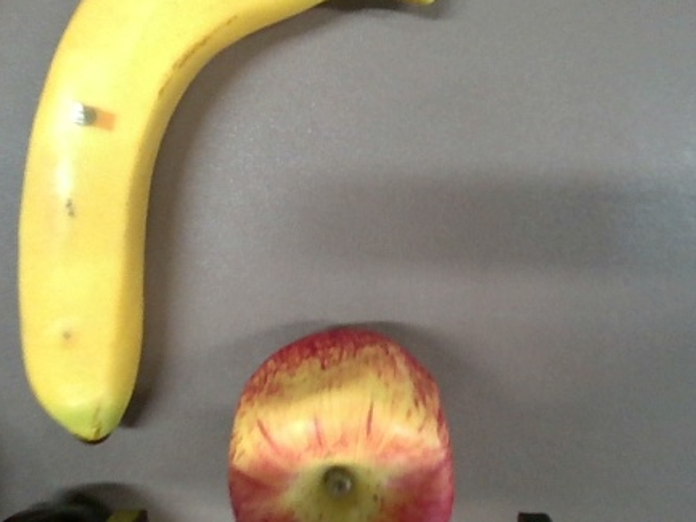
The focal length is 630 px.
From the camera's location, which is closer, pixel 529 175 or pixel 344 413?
pixel 344 413

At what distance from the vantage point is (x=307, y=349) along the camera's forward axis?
19.3cm

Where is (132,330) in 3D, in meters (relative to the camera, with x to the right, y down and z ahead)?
(-0.070, 0.023, 0.203)

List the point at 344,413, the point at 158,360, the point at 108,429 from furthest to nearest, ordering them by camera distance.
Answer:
the point at 158,360
the point at 108,429
the point at 344,413

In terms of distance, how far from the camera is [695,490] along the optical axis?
0.224 m

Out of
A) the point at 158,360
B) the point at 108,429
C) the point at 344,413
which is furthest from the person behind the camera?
the point at 158,360

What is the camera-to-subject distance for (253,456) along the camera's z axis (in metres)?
0.164

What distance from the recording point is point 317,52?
0.215 meters

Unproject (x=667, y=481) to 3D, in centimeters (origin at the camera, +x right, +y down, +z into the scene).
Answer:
(12.1, 8.3, 22.4)

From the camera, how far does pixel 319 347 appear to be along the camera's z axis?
0.191 metres

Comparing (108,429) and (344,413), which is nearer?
(344,413)

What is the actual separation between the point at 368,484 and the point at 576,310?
103 mm

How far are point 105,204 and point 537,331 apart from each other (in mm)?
149

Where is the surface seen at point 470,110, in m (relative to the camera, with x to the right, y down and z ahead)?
(0.041, -0.051, 0.214)

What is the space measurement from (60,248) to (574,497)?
0.198m

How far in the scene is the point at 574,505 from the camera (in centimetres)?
22.6

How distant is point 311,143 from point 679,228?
13.2cm

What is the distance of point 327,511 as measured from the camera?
16.6 cm

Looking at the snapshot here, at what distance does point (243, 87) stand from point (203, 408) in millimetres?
115

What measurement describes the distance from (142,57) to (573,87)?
0.449 feet

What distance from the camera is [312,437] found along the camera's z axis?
0.526ft

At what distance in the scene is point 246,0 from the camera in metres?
0.185
